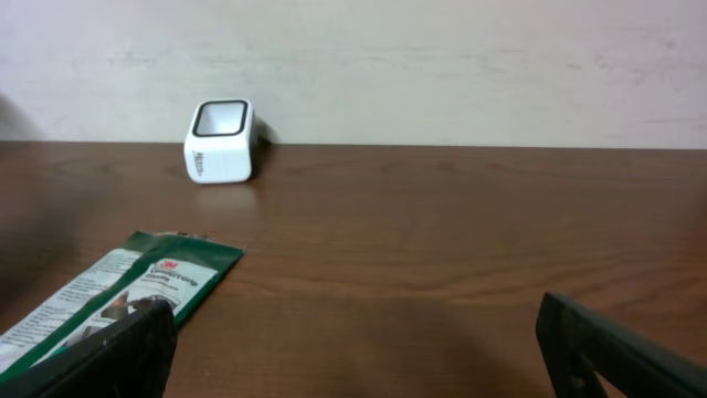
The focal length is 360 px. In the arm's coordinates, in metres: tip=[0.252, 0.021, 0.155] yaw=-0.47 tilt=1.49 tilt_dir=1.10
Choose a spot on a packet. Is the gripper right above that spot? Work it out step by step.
Packet: at (166, 266)
Going straight down, the gripper lands: below the picture
Gap right in the picture ≈ -0.175 m
Gap up in the picture ≈ 0.189 m
Picture right, in the arm's axes = (cos(yaw), sin(yaw)) = (cos(-0.47), sin(-0.47)) = (0.892, -0.453)
Picture up, in the arm's axes = (-sin(yaw), cos(yaw)) = (0.453, 0.892)
Move = gap right * picture right + gap up * picture up = -0.175 * (0.892, -0.453) + 0.189 * (0.453, 0.892) = (-0.070, 0.248) m
Goal = tip + move = (0.252, 0.021) + (-0.070, 0.248) = (0.182, 0.269) m
Length of the move = sqrt((-0.070)^2 + 0.248^2) = 0.258 m
Lined up (within 0.02 m)? 0.258 >= 0.02, so no
